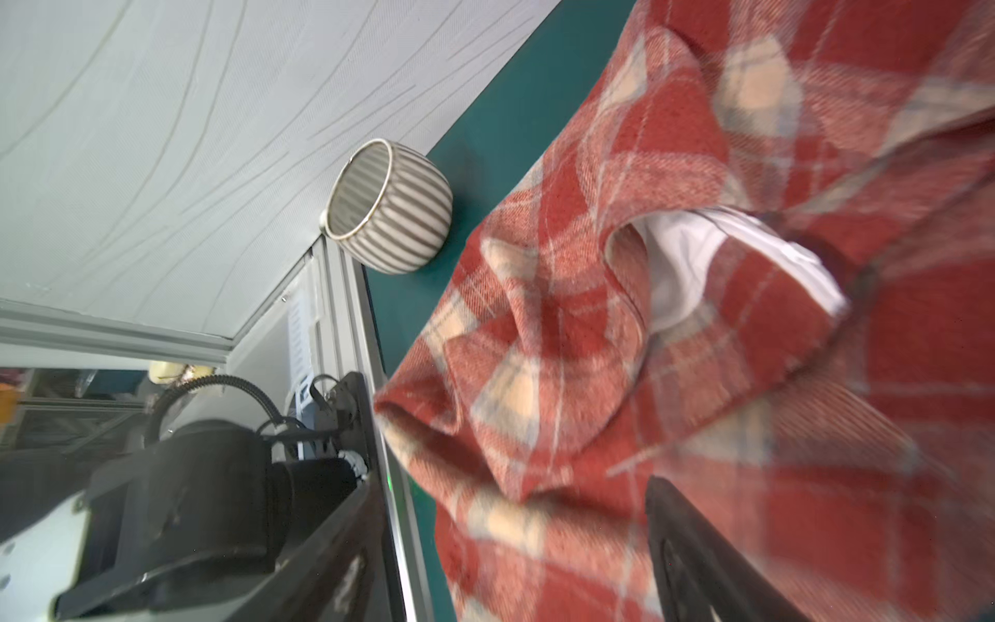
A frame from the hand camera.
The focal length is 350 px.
From the fingertips, the distance to the ribbed grey-and-cream bowl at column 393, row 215 comes to 9.0 inches.
Compared with the fingertips, the skirt sits off to the side by 3.5 inches to the right.
The axial distance from the jaws to the skirt is 2.6 inches.
